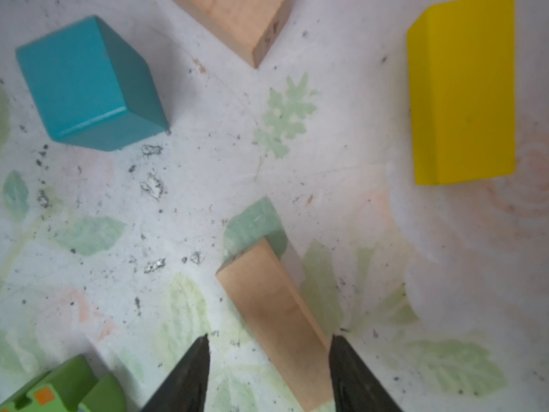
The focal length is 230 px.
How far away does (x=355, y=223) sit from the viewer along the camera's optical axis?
0.357 ft

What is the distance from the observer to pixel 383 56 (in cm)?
10.2

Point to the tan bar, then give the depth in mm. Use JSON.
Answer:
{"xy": [275, 313], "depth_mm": 99}

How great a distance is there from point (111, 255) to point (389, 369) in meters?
0.151

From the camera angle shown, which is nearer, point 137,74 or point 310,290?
point 137,74

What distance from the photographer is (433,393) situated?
0.380 ft

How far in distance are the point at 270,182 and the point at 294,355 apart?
2.91 inches

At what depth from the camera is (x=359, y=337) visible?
114mm

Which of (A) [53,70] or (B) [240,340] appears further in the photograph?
(B) [240,340]

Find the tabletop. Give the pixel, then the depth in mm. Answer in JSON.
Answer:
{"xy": [196, 171], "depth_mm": 108}

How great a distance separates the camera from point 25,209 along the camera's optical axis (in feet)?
0.367

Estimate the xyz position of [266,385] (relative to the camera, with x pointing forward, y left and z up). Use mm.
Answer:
(117, 4, -89)

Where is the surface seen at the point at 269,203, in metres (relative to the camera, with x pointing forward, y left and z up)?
(0.109, 0.003, 0.001)

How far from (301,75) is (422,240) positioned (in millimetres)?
90

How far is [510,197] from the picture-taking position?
106mm

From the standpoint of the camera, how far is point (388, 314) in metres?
0.112

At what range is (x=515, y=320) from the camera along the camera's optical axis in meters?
0.111

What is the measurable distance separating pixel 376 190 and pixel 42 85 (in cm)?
13.1
